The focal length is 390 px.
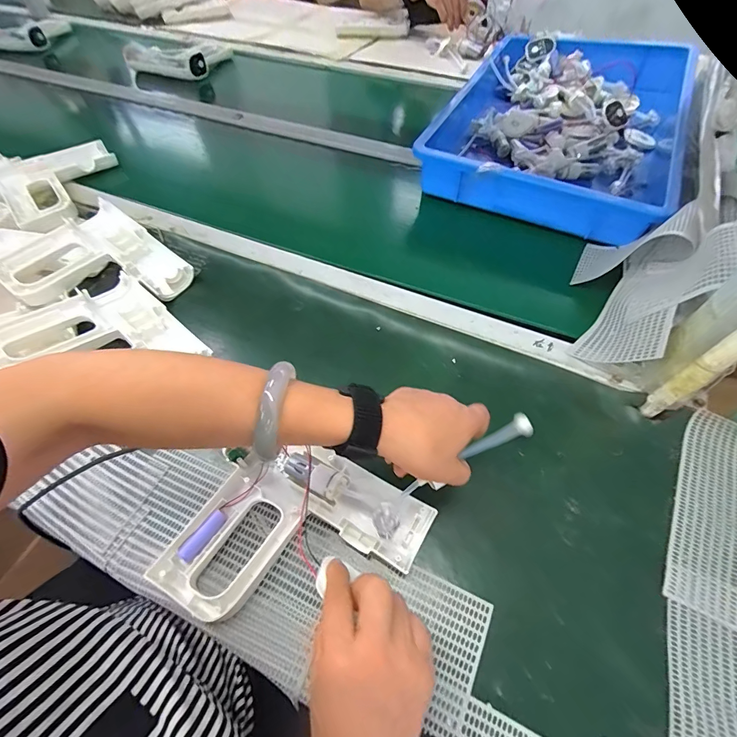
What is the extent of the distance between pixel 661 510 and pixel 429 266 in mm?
506

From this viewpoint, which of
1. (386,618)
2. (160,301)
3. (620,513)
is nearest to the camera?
(386,618)

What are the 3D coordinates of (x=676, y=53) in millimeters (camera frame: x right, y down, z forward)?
(599, -612, 754)

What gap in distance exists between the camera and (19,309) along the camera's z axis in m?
0.526

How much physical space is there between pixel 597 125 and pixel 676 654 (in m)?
0.778

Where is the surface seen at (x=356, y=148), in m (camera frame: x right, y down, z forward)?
(-0.029, -0.542, 0.956)

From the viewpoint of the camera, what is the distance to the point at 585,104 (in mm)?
727

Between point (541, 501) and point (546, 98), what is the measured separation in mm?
748

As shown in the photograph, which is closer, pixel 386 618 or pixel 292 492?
pixel 386 618

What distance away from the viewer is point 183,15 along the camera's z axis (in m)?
1.192

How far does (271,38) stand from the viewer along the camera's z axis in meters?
1.197

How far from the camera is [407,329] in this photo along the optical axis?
0.503m

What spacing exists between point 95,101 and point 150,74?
0.225 m

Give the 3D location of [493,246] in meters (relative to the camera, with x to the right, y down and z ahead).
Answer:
(0.215, -0.209, 0.668)

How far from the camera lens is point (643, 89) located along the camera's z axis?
30.40 inches

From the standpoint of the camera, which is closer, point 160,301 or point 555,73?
point 160,301

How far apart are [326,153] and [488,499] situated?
0.922 meters

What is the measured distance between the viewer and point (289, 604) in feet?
1.168

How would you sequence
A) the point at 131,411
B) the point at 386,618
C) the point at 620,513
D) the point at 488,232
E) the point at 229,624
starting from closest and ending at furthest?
the point at 131,411 → the point at 386,618 → the point at 229,624 → the point at 620,513 → the point at 488,232

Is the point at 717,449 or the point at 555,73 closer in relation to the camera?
the point at 717,449

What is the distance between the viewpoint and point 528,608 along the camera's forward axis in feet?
1.146

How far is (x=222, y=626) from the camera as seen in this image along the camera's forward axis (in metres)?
0.345

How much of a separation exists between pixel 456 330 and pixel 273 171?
76.0cm
